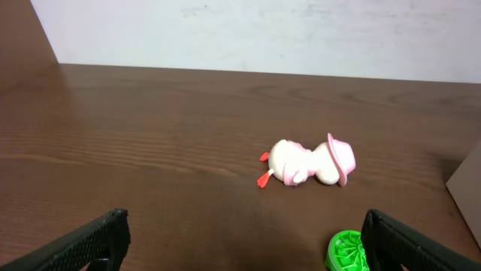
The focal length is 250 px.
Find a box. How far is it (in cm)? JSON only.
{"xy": [469, 184], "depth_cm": 27.6}
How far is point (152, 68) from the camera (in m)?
0.61
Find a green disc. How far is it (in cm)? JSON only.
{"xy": [347, 252], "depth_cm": 22.1}
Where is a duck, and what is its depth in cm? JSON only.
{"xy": [305, 163], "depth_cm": 30.0}
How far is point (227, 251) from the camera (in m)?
0.24
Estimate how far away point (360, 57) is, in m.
0.54
